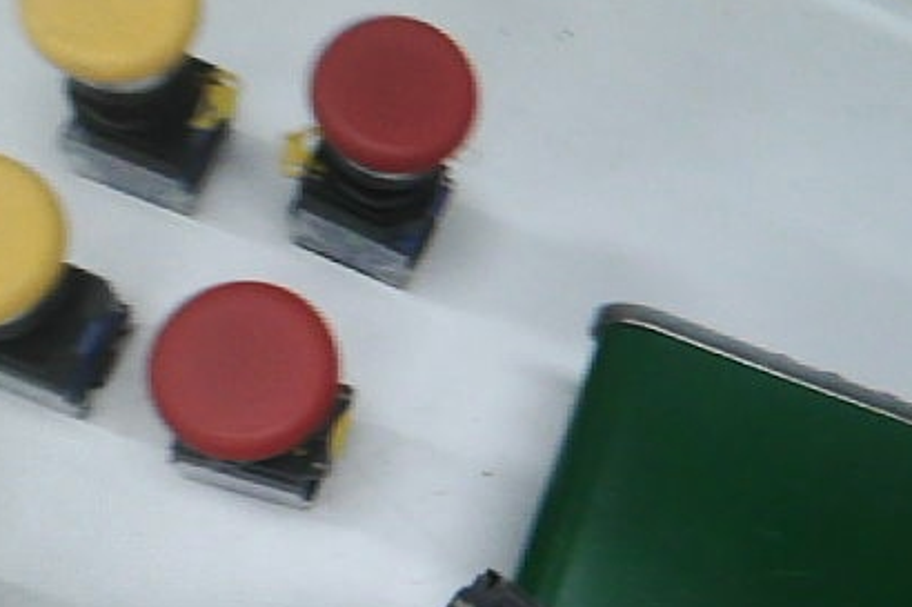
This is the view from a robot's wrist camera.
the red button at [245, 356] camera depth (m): 0.230
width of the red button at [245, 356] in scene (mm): 37
